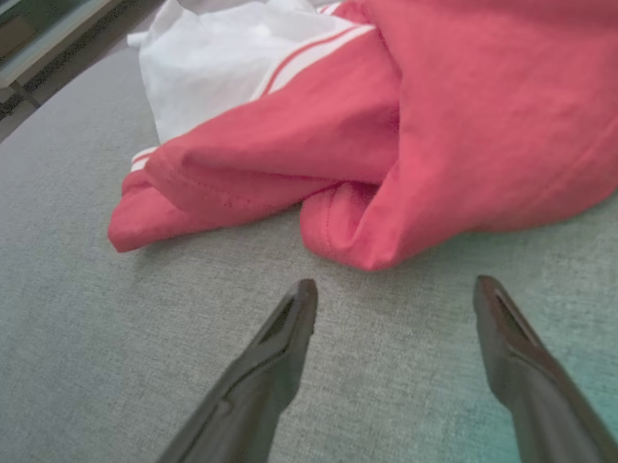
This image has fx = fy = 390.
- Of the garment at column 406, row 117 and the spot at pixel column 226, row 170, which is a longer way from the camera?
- The spot at pixel column 226, row 170.
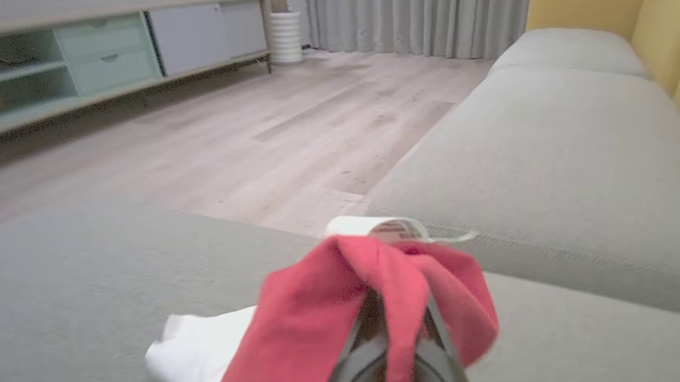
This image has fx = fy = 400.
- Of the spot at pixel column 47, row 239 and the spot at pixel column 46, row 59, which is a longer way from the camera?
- The spot at pixel column 46, row 59.
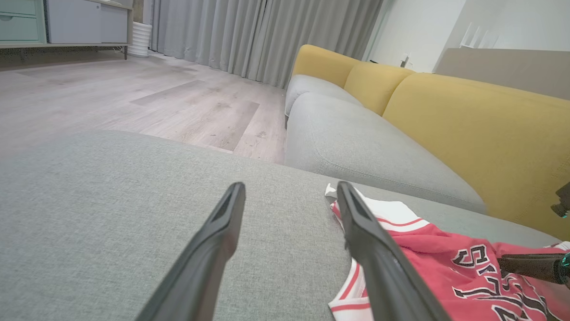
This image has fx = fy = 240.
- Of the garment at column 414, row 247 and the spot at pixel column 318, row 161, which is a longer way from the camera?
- The spot at pixel column 318, row 161.
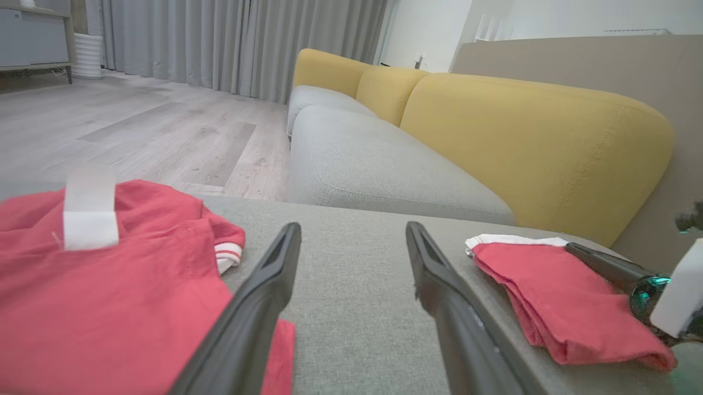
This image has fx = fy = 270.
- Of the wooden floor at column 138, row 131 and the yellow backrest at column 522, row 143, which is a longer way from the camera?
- The wooden floor.
